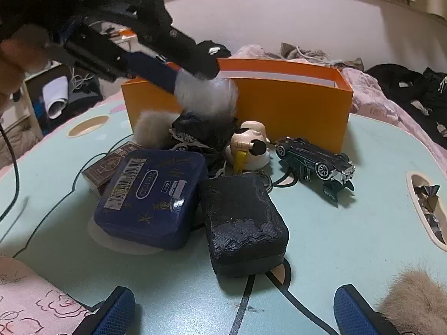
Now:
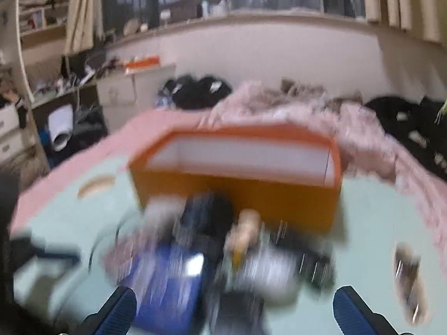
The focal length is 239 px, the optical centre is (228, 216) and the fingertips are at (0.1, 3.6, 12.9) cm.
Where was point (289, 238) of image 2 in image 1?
[297, 147]
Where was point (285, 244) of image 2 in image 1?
[294, 151]
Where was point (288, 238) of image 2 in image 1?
[296, 147]
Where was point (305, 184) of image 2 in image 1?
[314, 85]
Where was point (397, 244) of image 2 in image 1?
[412, 175]
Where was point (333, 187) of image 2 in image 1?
[345, 91]
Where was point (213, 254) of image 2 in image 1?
[211, 161]
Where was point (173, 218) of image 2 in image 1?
[167, 126]
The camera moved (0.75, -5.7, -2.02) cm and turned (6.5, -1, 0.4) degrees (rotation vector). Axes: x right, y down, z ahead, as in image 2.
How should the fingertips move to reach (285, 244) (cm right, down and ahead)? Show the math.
Same point in image 1: (294, 151)
Lens distortion: small
Without the rotation = (294, 151) rotated by (-6.5, 1, -0.4) degrees = (297, 179)
Shift in y = 179 − 244 = -65 px
Pixels from centre = 179 − 216 = -37 px
Depth = (focal length × move down − pixels from centre × move ahead) ÷ shift = (239 × (-5.7) − (-37) × (-2.02)) ÷ (-65) = (-1362.3 − 74.74) ÷ (-65) = -1437.04 ÷ (-65) = 22.1 cm
Right of the camera ≈ 5.4 cm
Down from the camera ≈ 2.6 cm
From the fingertips = (right, down, depth) − fingertips = (5.4, 2.6, 22.1) − (0.1, 3.6, 12.9) = (5.3, -1.0, 9.2) cm
Would the fingertips close on that exact spot? no
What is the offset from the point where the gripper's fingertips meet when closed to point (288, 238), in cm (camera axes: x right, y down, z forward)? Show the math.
Same point in image 1: (296, 147)
Lens distortion: too large to triangulate
Depth by eye ≈ 21.4 cm
Right of the camera = (x − centre x) × depth ÷ focal length = (288 − 228) × 21.4 ÷ 239 = 5.4 cm
Down from the camera = (y − centre y) × depth ÷ focal length = (238 − 216) × 21.4 ÷ 239 = 2.0 cm
From the fingertips = (right, down, depth) − fingertips = (5.4, 2.0, 21.4) − (0.1, 3.6, 12.9) = (5.3, -1.6, 8.5) cm
Would the fingertips close on that exact spot? no
